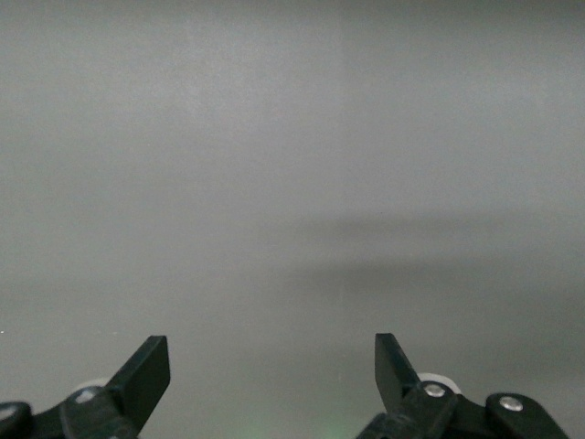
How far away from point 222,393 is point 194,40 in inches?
22.35

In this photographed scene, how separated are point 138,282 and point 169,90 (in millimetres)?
301

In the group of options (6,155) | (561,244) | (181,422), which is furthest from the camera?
(181,422)

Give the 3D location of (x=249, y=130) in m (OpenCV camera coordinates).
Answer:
(-0.066, -0.135, 0.514)

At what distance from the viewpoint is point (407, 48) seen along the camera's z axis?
0.49m

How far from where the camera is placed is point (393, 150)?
0.52m

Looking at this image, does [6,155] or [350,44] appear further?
[6,155]

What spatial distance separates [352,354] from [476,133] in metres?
0.40

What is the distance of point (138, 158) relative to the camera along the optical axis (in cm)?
52.3

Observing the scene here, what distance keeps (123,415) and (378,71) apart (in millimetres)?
502

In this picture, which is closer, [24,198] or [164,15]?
[164,15]

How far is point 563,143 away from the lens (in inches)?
20.53

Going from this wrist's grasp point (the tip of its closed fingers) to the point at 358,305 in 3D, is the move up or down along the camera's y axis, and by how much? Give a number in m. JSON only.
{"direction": "down", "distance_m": 0.073}

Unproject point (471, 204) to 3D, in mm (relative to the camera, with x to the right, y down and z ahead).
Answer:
(270, -29, 542)

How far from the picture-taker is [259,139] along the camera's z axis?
1.698ft

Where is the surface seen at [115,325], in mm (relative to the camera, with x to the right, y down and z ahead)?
(-300, 169, 587)

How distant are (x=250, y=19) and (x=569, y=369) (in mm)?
769

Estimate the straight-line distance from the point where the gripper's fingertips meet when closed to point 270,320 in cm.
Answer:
43.5

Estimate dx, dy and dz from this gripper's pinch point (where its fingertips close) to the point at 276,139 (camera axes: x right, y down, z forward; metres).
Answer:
(-0.017, -0.185, 0.354)

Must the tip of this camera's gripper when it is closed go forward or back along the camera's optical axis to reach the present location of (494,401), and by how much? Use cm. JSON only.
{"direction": "back", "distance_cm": 6.6}

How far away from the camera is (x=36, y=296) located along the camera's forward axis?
0.57 m

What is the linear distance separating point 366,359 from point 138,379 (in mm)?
545

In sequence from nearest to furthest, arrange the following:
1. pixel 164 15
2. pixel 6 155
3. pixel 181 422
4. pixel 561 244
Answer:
pixel 164 15 < pixel 6 155 < pixel 561 244 < pixel 181 422

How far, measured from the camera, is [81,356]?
600mm

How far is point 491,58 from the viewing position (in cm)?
49.3

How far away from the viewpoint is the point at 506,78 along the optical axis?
500 mm
